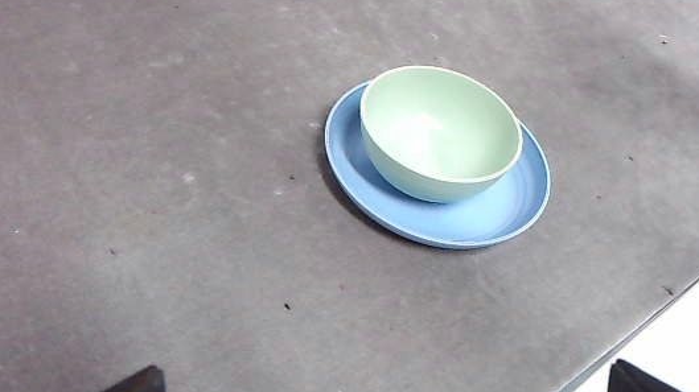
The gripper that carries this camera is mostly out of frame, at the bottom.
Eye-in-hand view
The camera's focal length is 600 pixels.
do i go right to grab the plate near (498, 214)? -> yes
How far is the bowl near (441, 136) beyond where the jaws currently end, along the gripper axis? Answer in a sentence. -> I'd say 43.8 cm.
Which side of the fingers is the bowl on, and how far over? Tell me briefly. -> Estimate: 4.7 cm right.
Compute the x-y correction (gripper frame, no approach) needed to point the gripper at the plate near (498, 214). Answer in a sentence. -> You'd move 9.2 cm right and 9.0 cm down.
